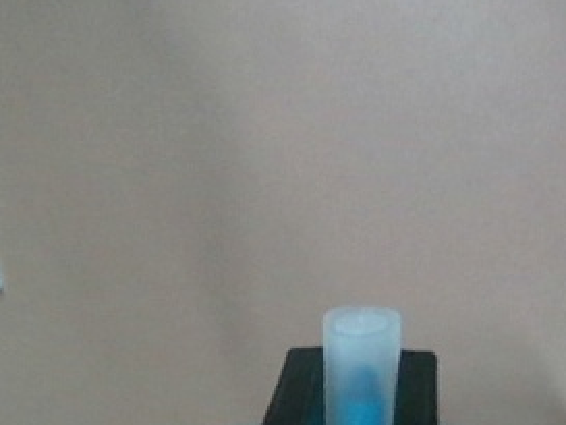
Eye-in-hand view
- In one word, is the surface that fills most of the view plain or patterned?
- Plain
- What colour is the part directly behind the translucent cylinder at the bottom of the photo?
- Black.
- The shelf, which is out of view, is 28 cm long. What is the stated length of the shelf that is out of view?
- The shelf is stated to be 28 cm long.
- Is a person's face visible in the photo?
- No, it is not.
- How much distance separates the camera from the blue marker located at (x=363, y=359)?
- 15.9 centimetres.
